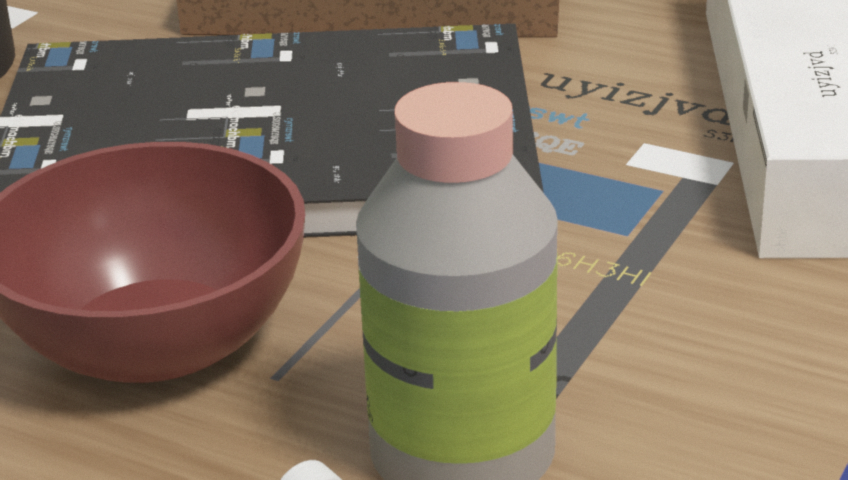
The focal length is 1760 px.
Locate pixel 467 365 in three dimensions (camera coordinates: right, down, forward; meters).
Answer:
(0.011, 0.033, 0.458)

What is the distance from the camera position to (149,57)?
69.6 cm

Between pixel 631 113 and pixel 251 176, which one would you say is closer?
pixel 251 176

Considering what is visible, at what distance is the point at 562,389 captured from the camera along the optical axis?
0.527m

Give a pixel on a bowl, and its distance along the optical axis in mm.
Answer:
[147,257], 579 mm

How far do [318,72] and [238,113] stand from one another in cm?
4.3

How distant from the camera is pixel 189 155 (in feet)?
1.885

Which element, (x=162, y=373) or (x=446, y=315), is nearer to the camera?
(x=446, y=315)

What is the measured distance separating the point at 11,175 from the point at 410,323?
0.727 ft

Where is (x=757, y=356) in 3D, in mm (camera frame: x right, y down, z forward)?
(102, 36, 538)

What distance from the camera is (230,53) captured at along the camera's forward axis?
69.7 centimetres

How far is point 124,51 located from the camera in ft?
2.301

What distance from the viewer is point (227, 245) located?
0.574 meters

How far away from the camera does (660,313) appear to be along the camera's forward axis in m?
0.559

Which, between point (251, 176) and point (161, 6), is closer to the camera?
point (251, 176)

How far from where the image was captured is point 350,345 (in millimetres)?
550

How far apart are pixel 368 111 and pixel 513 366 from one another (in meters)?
0.209

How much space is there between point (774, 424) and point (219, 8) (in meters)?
0.332
